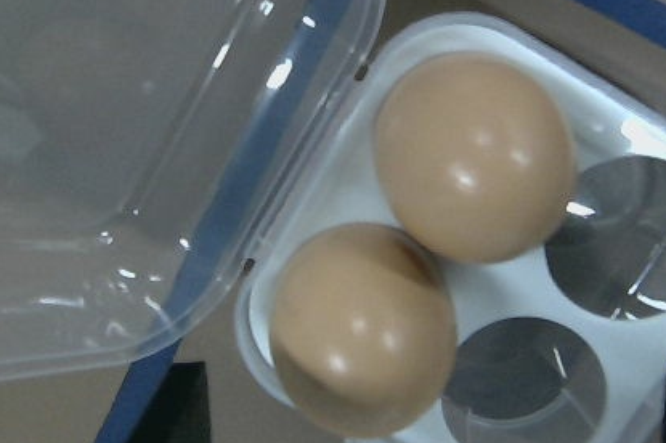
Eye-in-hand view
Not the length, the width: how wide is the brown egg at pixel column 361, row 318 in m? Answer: 0.040 meters or so.
